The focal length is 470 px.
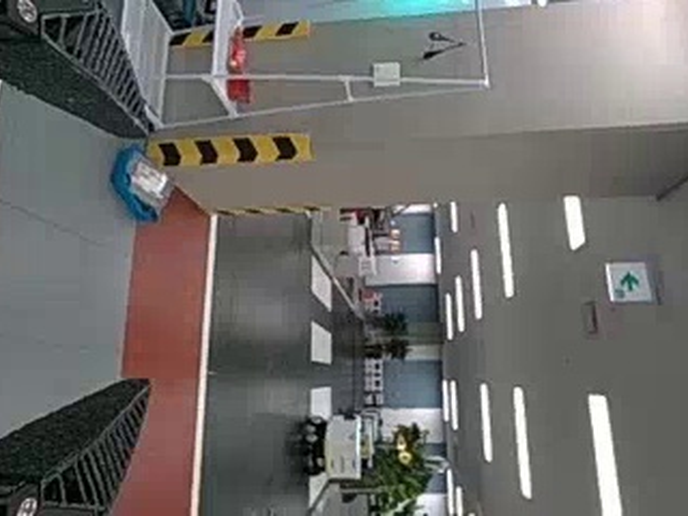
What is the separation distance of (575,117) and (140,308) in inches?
84.42

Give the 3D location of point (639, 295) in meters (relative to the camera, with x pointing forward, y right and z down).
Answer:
(2.705, 1.703, 0.217)

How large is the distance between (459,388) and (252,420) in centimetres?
842.0

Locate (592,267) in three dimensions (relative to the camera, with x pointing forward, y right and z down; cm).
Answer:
(370.2, 195.7, 7.6)

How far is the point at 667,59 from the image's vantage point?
6.692ft

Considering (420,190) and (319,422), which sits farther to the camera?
(319,422)

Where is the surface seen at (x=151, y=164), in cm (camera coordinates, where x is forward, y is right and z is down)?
(208.6, -87.1, -42.3)

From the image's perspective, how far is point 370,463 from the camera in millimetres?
8634

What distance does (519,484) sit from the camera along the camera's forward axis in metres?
5.998

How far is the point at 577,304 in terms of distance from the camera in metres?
4.021

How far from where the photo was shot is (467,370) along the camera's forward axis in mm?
10071

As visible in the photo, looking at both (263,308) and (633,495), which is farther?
(263,308)

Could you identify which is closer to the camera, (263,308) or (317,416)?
(263,308)

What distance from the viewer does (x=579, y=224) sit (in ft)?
12.743

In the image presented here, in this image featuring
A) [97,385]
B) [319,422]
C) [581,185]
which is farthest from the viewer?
[319,422]

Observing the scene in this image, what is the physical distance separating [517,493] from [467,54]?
595.6cm

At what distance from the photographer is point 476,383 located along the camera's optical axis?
9.127 m

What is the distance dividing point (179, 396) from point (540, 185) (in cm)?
229.9

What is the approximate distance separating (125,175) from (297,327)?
155.55 inches

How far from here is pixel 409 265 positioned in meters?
15.778

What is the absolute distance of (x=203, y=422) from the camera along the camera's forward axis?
9.373ft

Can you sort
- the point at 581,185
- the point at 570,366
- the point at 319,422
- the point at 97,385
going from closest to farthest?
1. the point at 97,385
2. the point at 581,185
3. the point at 570,366
4. the point at 319,422

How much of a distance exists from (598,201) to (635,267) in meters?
0.970
